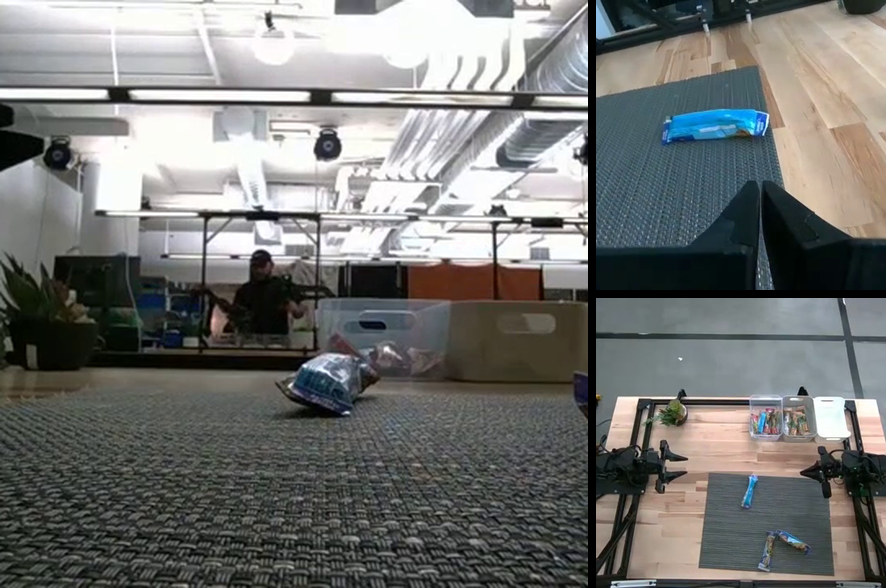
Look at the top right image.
Please report the distance between the lens and the blue bar at (716,125).
=> Depth: 302 millimetres.
How much jaw opening does the blue bar at (716,125) require?
=> It's about 35 millimetres across.
